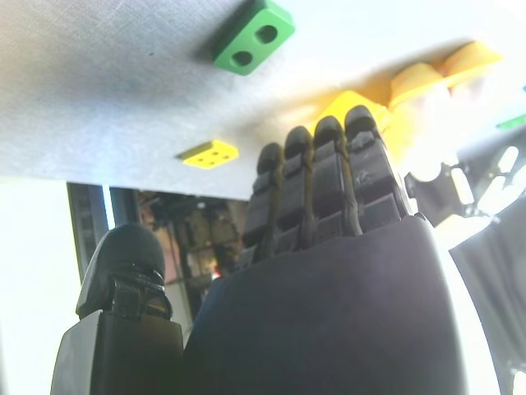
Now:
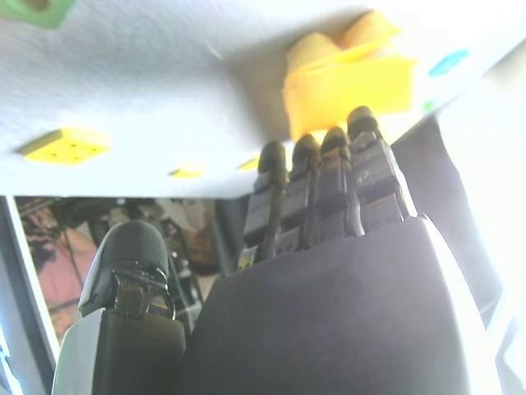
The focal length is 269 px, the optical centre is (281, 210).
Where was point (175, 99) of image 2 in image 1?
[294, 118]
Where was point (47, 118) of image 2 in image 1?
[207, 133]
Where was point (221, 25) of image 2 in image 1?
[347, 63]
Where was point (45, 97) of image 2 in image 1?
[213, 118]
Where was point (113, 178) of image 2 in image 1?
[226, 180]
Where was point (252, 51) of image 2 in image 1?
[364, 79]
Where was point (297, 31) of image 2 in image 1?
[403, 62]
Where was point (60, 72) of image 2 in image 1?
[230, 101]
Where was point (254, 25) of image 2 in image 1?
[371, 60]
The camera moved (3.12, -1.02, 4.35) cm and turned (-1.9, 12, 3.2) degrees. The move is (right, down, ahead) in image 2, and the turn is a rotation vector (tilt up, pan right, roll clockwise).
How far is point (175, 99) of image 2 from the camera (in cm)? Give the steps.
Same point in image 1: (294, 118)
Lens distortion: small
With the camera's turn undone = (294, 118) rotated by (1.9, -12, -3.2) degrees = (232, 108)
Parallax in x = 232 - 175 = 57 px
Pixels from centre = 232 - 281 = -49 px
Depth = (focal length * move right - pixels from centre * move ahead) / parallax = (269 * 3.12 - (-49) * 4.35) / 57 = (839.28 - (-213.15)) / 57 = 1052.43 / 57 = 18.5 cm
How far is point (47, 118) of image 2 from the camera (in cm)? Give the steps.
Same point in image 1: (207, 133)
Lens distortion: small
With the camera's turn undone = (207, 133) rotated by (1.9, -12, -3.2) degrees = (135, 122)
Parallax in x = 135 - 47 = 88 px
Pixels from centre = 135 - 281 = -146 px
Depth = (focal length * move right - pixels from centre * move ahead) / parallax = (269 * 3.12 - (-146) * 4.35) / 88 = (839.28 - (-635.1)) / 88 = 1474.38 / 88 = 16.8 cm
